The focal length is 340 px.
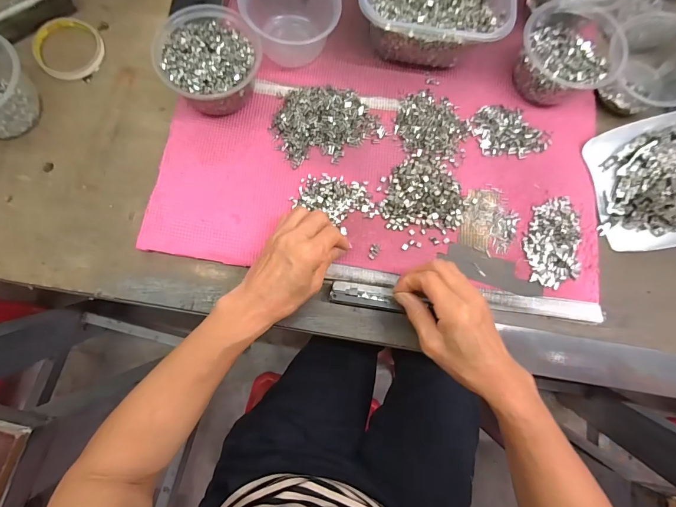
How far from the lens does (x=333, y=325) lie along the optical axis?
38.1cm

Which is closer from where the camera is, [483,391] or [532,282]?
[483,391]

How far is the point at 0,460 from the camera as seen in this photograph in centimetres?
34.5

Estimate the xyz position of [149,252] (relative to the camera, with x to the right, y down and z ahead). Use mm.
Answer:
(-215, 0, 379)

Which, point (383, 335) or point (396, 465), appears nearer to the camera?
point (383, 335)

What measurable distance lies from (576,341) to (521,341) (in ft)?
0.204

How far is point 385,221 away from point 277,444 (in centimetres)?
35.0

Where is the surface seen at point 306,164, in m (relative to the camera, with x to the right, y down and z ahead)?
(-0.040, -0.105, 0.414)

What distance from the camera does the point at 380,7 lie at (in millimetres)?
412

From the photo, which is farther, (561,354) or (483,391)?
(561,354)

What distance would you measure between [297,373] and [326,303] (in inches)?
10.06

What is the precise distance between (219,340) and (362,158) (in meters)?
0.266

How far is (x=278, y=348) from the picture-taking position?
1.030 m

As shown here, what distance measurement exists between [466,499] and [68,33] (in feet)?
2.713

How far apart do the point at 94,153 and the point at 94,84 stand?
0.101 m

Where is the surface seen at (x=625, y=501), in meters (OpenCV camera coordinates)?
(0.382, 0.333, 0.462)

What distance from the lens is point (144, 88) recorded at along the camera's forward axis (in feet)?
1.408

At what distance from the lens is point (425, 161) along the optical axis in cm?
42.0

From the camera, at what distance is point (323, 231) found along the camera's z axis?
33.5 centimetres

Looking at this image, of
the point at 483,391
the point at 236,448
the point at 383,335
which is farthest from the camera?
the point at 236,448

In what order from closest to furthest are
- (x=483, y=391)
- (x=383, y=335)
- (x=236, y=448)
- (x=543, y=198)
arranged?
(x=483, y=391), (x=383, y=335), (x=543, y=198), (x=236, y=448)

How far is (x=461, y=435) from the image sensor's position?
49.3 centimetres

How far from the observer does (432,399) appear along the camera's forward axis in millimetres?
500
